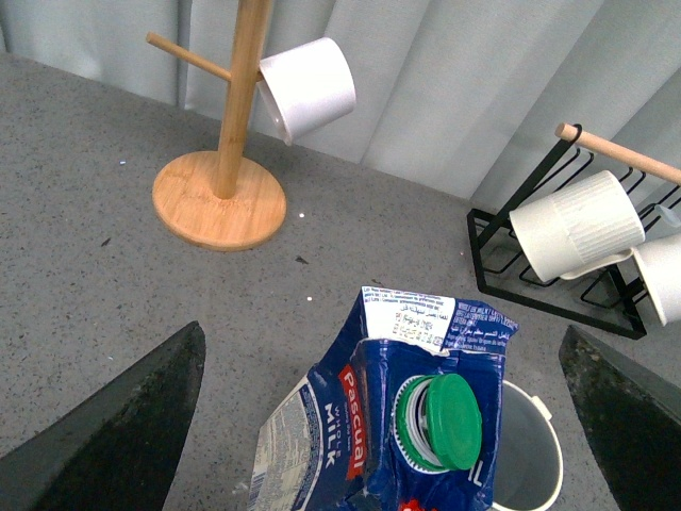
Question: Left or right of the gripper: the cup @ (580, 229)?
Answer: From what I can see, right.

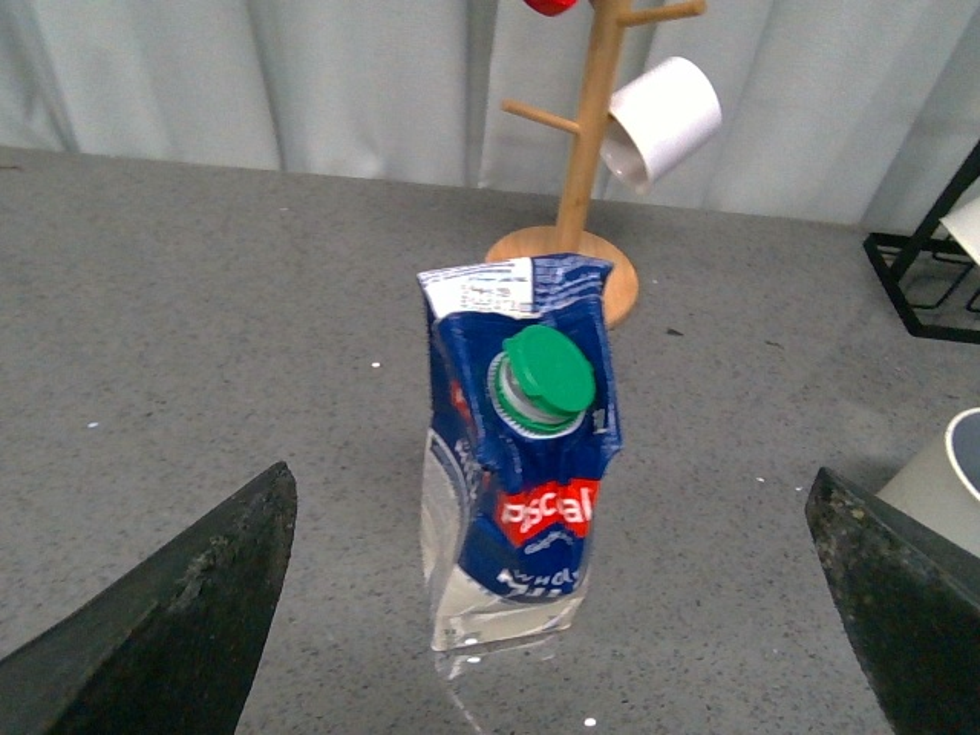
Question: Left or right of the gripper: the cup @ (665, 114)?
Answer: From what I can see, right.

